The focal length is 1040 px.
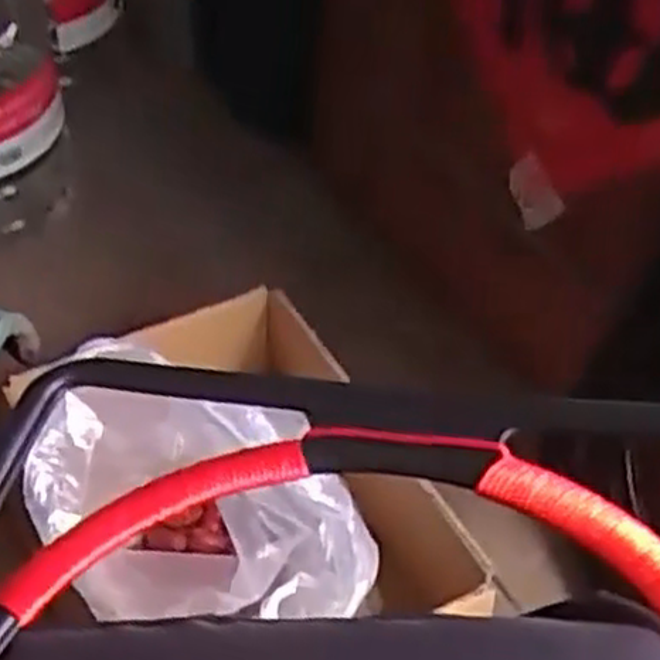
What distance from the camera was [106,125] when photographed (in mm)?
1386

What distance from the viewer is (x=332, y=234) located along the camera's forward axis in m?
1.39

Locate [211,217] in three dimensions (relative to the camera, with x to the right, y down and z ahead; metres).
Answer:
(-0.161, -0.148, 1.415)

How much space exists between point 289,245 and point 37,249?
0.33 meters

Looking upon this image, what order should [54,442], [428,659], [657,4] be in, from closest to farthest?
[428,659] < [54,442] < [657,4]

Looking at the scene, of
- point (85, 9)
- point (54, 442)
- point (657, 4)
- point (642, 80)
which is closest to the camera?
point (54, 442)

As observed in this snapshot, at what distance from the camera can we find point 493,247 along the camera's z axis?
1.11 m

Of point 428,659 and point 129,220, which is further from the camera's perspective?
point 129,220

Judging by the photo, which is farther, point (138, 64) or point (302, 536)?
point (138, 64)

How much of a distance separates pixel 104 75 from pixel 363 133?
0.40m

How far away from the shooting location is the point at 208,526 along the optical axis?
874 millimetres

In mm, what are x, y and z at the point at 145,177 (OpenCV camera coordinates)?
(-249, -200, 1403)

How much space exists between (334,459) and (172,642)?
9.3 cm

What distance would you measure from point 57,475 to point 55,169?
0.71 meters

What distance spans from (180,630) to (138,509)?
52mm

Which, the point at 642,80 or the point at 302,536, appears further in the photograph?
the point at 642,80

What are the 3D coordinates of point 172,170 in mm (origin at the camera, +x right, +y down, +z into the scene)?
(-214, -210, 1414)

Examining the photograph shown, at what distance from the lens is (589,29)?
0.89 metres

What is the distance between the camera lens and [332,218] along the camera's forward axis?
140.6cm

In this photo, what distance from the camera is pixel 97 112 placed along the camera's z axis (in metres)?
1.38

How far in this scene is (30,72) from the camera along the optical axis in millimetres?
1246

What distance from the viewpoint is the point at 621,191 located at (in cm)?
91.6

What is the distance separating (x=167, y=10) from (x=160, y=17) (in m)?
0.02
